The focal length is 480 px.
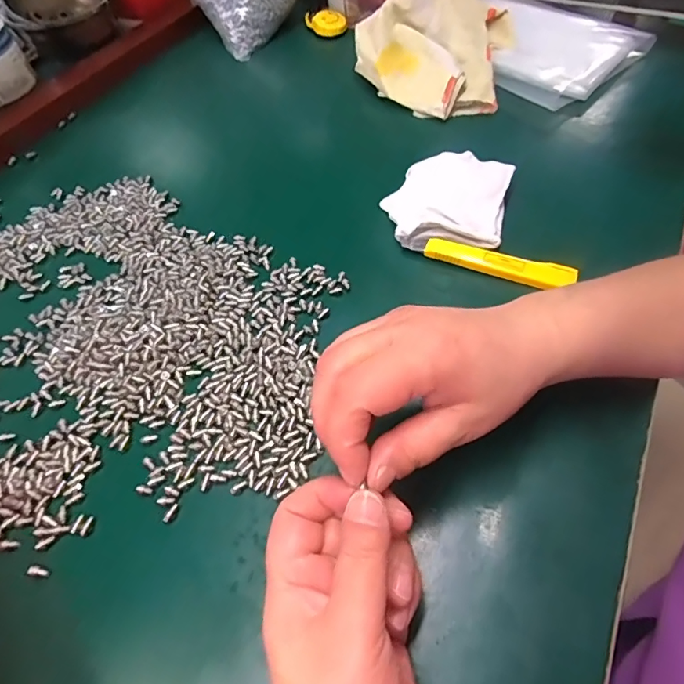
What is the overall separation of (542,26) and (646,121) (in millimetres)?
172

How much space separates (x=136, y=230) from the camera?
0.41 metres

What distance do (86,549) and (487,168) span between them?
1.273 ft

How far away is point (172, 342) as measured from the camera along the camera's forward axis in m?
0.35

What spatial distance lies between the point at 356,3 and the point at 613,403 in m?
0.59

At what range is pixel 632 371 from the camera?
273mm

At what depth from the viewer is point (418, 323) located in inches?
8.53

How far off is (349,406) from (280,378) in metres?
0.13

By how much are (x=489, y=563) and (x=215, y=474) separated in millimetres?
162

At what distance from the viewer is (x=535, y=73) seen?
470 millimetres

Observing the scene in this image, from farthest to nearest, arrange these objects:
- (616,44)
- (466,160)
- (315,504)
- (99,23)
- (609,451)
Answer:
(99,23)
(616,44)
(466,160)
(609,451)
(315,504)

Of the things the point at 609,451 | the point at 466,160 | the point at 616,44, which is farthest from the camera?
the point at 616,44

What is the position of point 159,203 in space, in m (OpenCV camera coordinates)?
(-0.166, -0.129, 0.438)

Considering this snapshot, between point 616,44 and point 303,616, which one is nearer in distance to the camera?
point 303,616

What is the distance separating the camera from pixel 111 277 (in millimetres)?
395

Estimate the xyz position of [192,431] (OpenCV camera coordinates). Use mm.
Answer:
(-93, 54, 318)

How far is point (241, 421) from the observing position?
1.039 feet

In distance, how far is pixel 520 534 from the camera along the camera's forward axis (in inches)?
10.46

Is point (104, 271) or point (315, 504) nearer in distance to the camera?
point (315, 504)

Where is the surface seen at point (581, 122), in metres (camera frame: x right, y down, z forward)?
(0.249, -0.227, 0.454)

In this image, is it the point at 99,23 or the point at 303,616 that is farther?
the point at 99,23

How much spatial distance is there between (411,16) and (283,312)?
0.37 m

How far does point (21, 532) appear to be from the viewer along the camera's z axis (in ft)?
0.98
